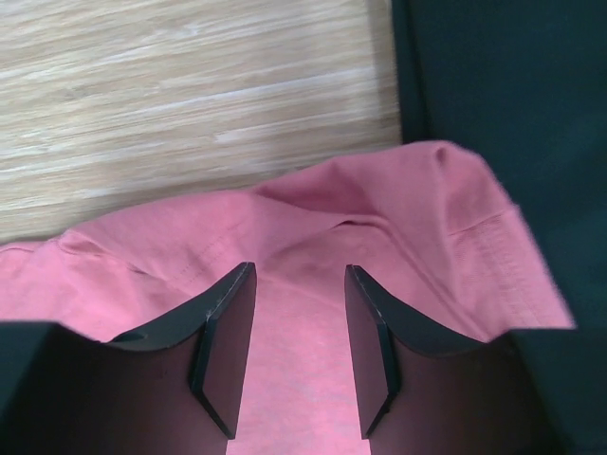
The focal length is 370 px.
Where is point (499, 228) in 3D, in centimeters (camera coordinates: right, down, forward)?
(6.9, 0.1, 13.2)

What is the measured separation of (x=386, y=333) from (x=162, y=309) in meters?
0.15

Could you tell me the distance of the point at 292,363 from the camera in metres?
0.20

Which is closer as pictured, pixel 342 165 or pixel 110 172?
pixel 342 165

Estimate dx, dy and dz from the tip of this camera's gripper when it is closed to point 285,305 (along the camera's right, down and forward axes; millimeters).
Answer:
(-7, 23, 45)

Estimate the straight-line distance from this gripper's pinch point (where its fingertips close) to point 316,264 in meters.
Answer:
0.03

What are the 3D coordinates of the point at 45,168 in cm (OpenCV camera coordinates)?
(-13.9, -3.1, 19.6)

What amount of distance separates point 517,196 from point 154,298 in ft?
0.57

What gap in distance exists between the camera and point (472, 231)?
13.5cm

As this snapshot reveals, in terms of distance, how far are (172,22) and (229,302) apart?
0.465 feet

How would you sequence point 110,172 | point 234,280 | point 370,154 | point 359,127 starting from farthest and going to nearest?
1. point 110,172
2. point 359,127
3. point 370,154
4. point 234,280

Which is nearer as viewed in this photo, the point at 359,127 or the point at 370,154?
the point at 370,154

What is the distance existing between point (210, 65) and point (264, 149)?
0.05 meters

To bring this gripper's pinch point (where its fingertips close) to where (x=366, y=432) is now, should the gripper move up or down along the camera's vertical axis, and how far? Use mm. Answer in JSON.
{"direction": "down", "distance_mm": 36}

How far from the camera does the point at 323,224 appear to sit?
159mm

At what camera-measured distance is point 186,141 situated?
18.3 cm

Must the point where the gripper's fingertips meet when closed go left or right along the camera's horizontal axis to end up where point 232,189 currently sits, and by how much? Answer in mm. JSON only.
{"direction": "left", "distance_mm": 33}

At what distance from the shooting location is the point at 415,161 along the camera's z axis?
0.428ft

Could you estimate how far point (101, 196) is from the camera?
0.20 m

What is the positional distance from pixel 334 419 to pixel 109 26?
233 mm

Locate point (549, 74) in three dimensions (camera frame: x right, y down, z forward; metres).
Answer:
(0.083, -0.052, 0.125)

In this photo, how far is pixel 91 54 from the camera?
180 mm

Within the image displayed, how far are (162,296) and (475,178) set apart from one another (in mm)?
159

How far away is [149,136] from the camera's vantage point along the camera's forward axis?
0.607 feet

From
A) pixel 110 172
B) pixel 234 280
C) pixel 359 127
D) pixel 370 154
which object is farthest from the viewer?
pixel 110 172

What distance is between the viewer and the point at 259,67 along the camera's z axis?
17.0 centimetres

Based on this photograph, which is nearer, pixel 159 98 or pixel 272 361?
pixel 159 98
